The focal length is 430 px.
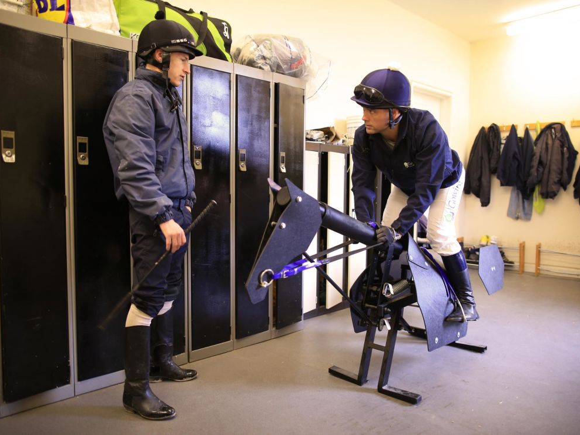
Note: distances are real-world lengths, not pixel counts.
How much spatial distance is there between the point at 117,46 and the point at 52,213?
2.83ft

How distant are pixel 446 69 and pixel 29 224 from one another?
17.7 ft

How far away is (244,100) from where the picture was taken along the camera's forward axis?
8.78 ft

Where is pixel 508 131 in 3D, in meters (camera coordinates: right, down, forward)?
(2.93, -1.15, 5.80)

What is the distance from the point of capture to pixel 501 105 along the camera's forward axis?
5908 millimetres

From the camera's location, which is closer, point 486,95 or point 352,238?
point 352,238

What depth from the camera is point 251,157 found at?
273 cm

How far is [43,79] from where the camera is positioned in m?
1.87

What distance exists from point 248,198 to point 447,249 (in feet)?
4.07

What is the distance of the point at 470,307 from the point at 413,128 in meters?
1.14

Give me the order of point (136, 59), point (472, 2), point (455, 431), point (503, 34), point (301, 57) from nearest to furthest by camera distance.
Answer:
point (455, 431) < point (136, 59) < point (301, 57) < point (472, 2) < point (503, 34)

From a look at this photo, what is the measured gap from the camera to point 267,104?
2.81 m

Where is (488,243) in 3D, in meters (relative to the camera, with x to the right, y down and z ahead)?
(2.69, 0.35, 5.87)

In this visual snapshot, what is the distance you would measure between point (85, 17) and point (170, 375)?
5.91 feet

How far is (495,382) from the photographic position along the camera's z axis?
229 centimetres

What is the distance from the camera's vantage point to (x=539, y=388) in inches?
87.1

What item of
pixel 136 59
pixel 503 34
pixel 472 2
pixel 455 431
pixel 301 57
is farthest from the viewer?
pixel 503 34

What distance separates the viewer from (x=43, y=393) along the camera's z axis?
6.38 feet

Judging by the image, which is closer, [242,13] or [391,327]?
[391,327]

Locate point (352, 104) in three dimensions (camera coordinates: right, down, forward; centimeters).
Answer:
(61, -112, 426)

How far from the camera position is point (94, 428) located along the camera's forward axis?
1766 mm

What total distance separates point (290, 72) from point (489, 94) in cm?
420

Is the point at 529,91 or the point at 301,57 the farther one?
the point at 529,91
